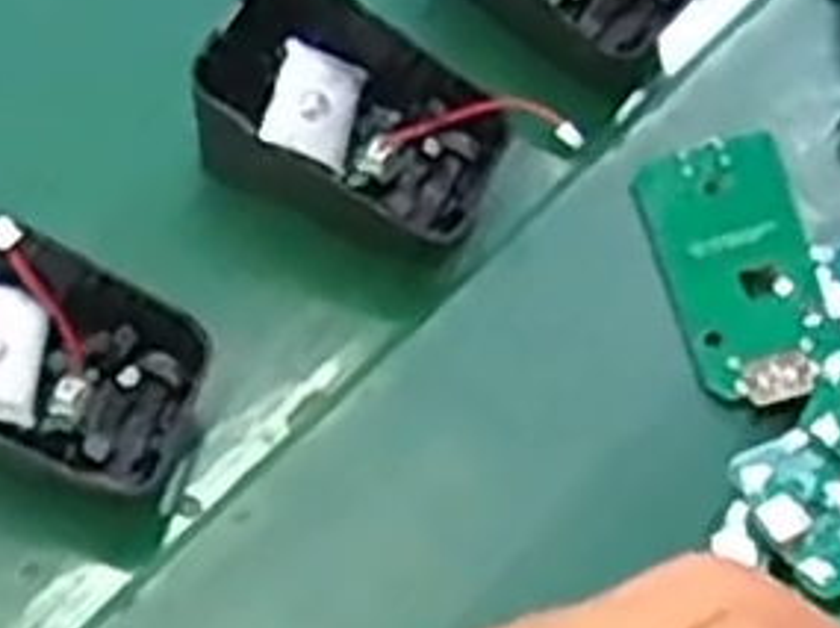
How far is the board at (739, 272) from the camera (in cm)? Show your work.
Opposite edges: (697, 145), (786, 406)
Real size ≈ 6.0 cm
Size in pixels = sqrt((786 - 697)^2 + (406 - 145)^2) = 276 px
Focal length ≈ 1780 px
Distance from the camera = focal length * real size / size in pixels = 1780 * 6.0 / 276 = 38.7 cm
